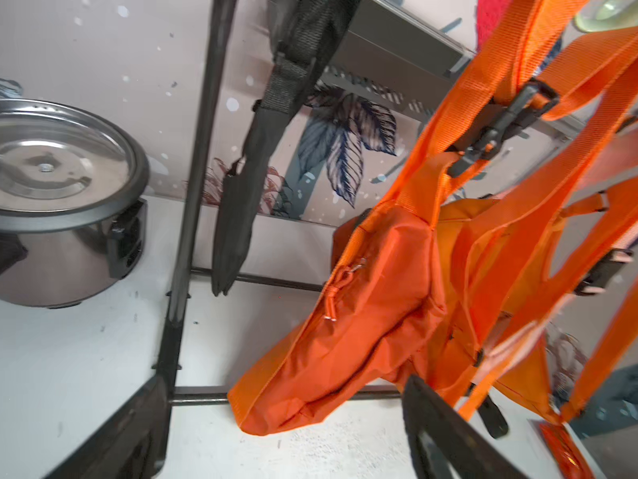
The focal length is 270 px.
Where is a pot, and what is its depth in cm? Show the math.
Position in the image: (27, 177)
Opposite edges: (17, 304), (27, 99)
Apparent span = √((27 − 17)² + (304 − 99)²) = 205 px
Real span ≈ 22.6 cm
Distance from the camera = focal length × real span / apparent span = 270 × 22.6 / 205 = 29.8 cm
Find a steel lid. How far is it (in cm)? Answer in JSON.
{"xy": [14, 155], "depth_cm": 29.4}
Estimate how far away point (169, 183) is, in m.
0.584
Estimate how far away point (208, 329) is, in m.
0.417
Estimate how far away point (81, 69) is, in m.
0.417
